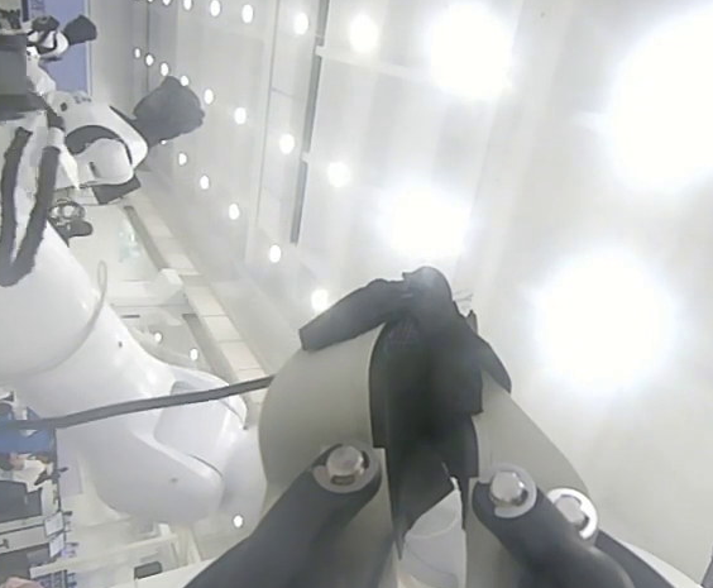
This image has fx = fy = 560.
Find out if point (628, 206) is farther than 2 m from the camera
yes

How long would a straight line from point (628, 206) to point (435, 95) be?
2.11 m

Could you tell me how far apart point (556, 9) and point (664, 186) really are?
1.71 m

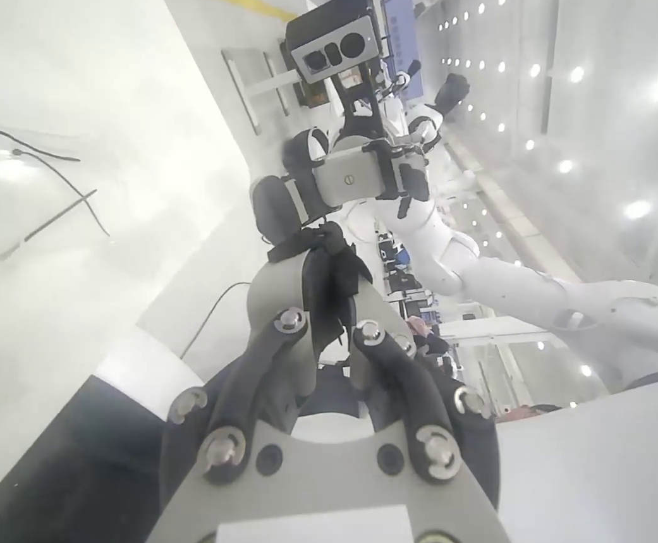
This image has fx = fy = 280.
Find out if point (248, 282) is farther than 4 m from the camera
no

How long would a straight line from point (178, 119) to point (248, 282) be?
1.24 m

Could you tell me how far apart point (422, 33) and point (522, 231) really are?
4.45 m

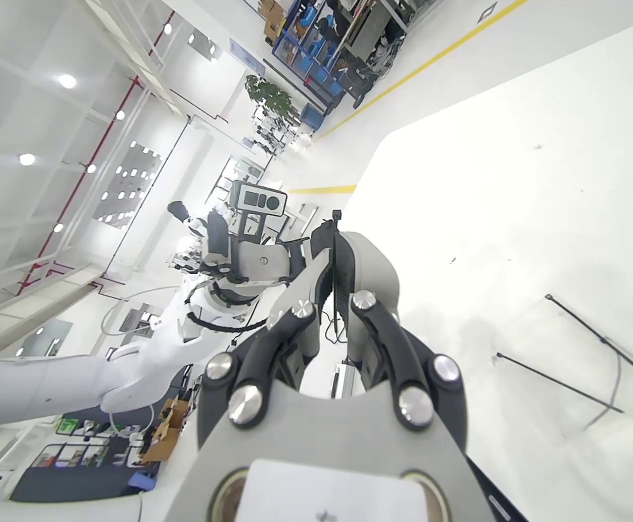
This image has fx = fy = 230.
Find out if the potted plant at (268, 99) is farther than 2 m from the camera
yes

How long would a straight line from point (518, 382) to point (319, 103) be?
5.29 m

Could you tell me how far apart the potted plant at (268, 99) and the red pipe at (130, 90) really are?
3.60 m

